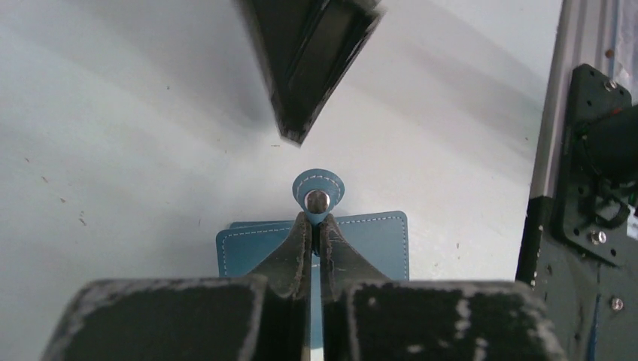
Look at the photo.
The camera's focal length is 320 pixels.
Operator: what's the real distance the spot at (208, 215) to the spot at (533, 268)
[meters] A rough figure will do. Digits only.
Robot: 0.25
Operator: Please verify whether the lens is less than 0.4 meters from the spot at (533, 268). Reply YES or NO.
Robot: YES
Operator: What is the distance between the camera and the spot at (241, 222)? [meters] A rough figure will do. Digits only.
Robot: 0.20
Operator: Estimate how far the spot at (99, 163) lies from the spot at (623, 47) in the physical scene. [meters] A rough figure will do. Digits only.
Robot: 0.54
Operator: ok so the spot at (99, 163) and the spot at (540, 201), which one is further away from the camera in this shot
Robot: spot at (540, 201)
